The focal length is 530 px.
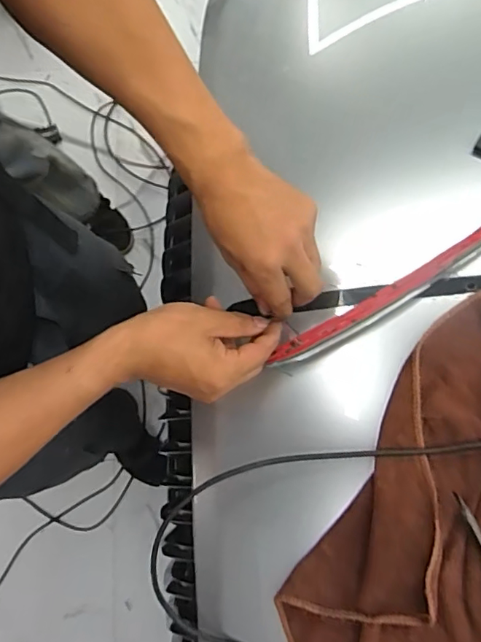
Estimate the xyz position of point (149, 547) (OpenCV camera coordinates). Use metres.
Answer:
(-0.228, 0.560, 1.346)

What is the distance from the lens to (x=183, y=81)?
0.387 metres

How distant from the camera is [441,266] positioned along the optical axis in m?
0.485

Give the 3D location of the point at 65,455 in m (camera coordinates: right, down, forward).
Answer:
(-0.242, 0.184, 0.743)

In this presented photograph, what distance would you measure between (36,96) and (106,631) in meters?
1.530

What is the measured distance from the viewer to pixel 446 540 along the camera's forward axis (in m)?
0.451

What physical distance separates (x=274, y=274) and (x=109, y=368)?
153mm

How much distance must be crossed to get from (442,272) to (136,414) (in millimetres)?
1007

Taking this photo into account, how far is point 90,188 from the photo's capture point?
1.436 meters

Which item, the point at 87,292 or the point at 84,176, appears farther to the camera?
the point at 84,176

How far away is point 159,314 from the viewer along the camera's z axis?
448 mm

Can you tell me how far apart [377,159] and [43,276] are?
154.5 cm

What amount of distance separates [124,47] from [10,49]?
166.1 cm

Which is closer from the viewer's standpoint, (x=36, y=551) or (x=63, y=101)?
(x=36, y=551)

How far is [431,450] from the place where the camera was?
46.8cm

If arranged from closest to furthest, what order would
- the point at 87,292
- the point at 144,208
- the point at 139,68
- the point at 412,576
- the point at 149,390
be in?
the point at 139,68 < the point at 412,576 < the point at 87,292 < the point at 149,390 < the point at 144,208

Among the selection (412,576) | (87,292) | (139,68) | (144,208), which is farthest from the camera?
(144,208)

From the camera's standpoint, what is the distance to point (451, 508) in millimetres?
456

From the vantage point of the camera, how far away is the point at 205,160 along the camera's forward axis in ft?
1.341

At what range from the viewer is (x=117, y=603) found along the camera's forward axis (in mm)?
1345

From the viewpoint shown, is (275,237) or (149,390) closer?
(275,237)

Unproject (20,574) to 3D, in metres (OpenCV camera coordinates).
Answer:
(-0.543, 0.622, 1.340)

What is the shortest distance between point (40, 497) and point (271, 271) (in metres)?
1.180
